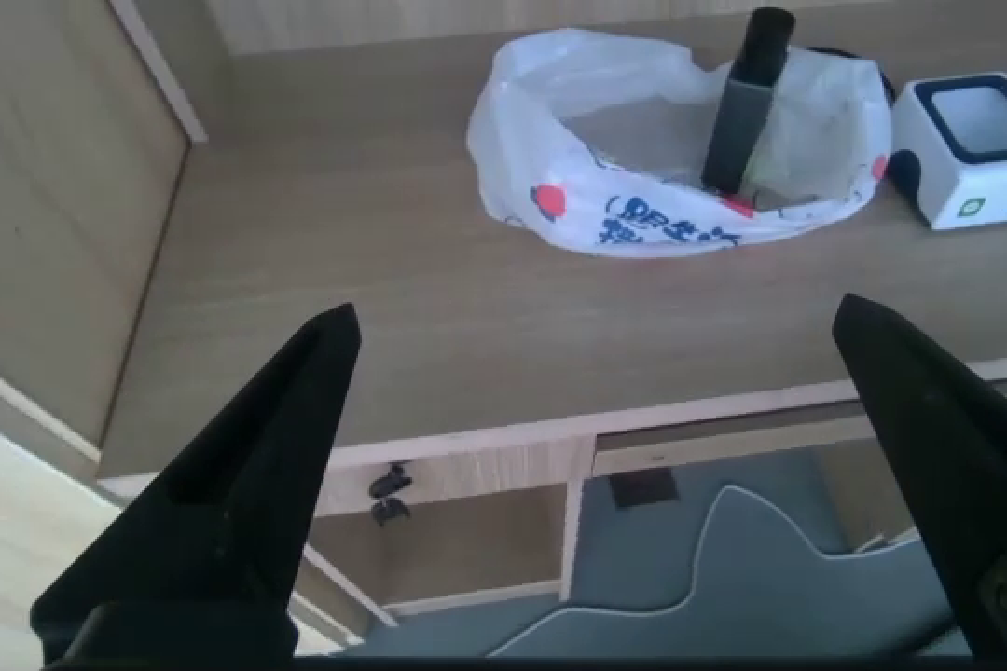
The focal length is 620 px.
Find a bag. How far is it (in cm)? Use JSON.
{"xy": [593, 118], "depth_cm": 53.2}
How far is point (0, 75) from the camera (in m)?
0.34
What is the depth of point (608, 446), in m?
0.49
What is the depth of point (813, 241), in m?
0.48
